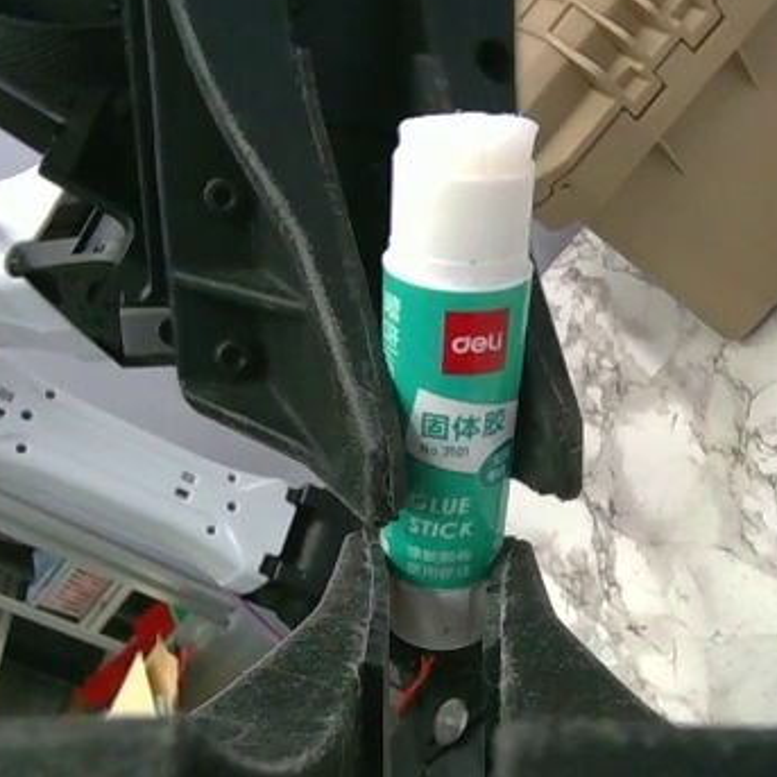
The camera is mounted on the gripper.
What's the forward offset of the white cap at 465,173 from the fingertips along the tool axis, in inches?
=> 0.3 in
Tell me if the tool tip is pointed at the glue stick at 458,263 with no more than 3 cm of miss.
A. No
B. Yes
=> A. No
